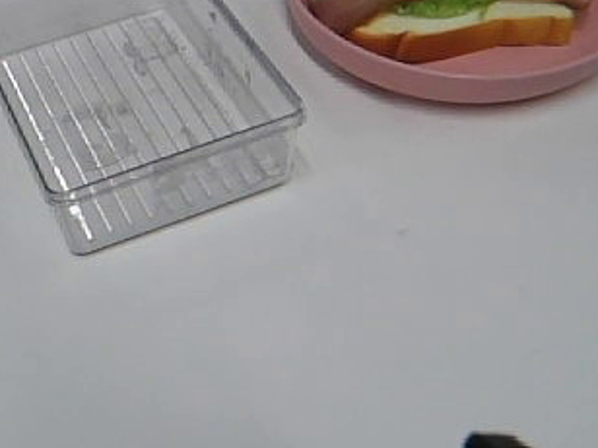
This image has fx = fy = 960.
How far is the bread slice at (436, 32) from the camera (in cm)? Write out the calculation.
True span: about 12.0 cm
Edges: (357, 43), (574, 15)
Apparent span = sqrt((574 - 357)^2 + (43 - 15)^2) = 219 px
Depth = focal length * true span / apparent span = 960 * 12.0 / 219 = 52.6 cm
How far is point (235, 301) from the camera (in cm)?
45.1
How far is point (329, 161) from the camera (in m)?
0.506
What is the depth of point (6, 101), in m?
0.496
